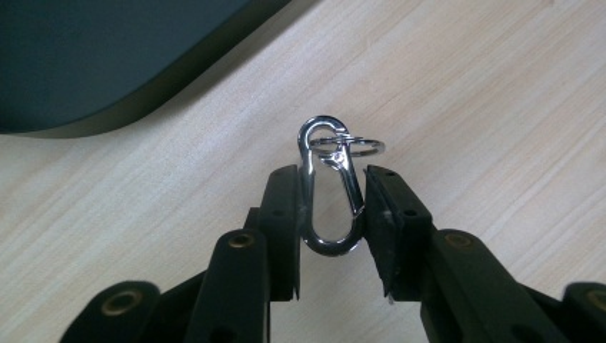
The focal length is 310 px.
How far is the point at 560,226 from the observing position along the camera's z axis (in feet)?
0.517

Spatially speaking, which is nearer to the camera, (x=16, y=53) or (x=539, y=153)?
(x=16, y=53)

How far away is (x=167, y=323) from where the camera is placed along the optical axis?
61 millimetres

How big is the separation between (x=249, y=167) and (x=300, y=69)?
0.050m

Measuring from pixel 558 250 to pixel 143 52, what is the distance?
222mm

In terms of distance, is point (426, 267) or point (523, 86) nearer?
point (426, 267)

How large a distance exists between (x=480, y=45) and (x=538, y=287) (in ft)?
0.414

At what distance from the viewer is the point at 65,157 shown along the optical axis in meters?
0.133

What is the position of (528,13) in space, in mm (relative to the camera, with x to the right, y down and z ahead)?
(109, -77, 149)

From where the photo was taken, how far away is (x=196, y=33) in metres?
0.135

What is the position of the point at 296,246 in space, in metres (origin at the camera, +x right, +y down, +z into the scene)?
(-0.002, 0.019, 0.079)

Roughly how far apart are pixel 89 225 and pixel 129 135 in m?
0.043

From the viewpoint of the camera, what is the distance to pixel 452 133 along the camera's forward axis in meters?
0.149

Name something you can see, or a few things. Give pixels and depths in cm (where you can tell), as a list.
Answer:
- small key ring [350,147]
- silver snap clip [329,207]: 14.2 cm

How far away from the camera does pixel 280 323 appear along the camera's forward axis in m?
0.146

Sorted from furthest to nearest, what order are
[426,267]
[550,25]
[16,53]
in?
1. [550,25]
2. [16,53]
3. [426,267]

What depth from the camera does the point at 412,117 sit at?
0.482 feet

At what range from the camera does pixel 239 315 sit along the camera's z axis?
5.2cm
